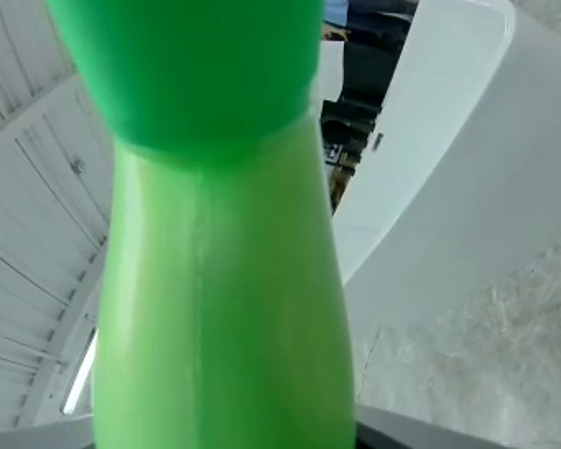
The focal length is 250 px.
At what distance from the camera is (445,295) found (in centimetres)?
97.8

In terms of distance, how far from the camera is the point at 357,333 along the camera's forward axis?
2105mm

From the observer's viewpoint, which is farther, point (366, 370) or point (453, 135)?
point (366, 370)

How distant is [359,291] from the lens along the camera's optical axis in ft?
3.645

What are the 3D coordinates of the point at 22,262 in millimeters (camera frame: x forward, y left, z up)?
(1395, 2102, -203)

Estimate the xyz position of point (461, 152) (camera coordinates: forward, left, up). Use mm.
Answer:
(534, -424, 183)

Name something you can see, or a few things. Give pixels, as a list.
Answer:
- bottle (219, 300)

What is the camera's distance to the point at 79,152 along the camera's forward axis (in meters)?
1.915

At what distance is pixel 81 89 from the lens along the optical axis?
1.763 metres

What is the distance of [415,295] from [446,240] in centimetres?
38.6

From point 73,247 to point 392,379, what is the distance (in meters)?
2.976

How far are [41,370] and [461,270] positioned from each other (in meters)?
3.255

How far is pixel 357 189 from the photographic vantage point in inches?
58.56

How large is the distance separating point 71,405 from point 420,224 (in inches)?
126.82

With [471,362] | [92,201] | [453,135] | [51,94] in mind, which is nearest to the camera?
[453,135]

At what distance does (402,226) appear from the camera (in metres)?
0.755

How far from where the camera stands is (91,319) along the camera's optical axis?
228.7cm

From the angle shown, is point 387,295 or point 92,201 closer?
point 387,295
